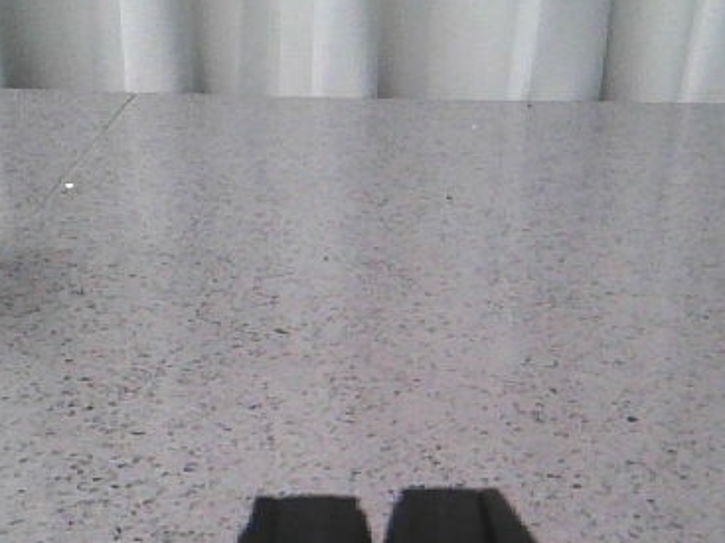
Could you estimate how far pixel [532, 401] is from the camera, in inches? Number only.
12.6

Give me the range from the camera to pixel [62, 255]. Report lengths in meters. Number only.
0.417

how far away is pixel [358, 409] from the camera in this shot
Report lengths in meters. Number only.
0.313

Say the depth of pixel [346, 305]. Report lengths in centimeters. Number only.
38.3

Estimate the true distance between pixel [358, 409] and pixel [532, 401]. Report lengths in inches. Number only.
2.3

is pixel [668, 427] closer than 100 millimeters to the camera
No

